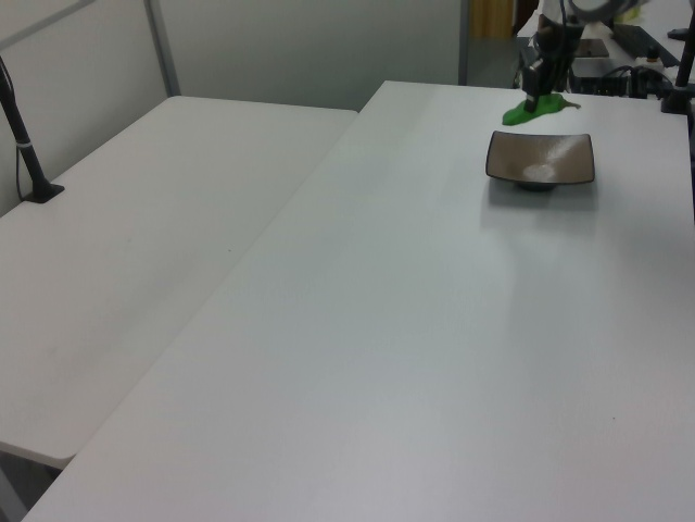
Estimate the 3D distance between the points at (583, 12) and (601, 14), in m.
0.026
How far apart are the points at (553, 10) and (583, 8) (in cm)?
14.1
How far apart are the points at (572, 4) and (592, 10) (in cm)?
3.4
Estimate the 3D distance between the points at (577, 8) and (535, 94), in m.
0.244
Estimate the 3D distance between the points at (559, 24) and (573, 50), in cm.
6.0
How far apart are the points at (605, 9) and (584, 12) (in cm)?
3.1
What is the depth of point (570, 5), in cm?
103.8
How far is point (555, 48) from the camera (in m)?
1.187
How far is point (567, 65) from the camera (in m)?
1.276
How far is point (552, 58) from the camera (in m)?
1.214
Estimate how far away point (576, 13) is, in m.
1.040
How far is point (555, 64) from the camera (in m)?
1.219
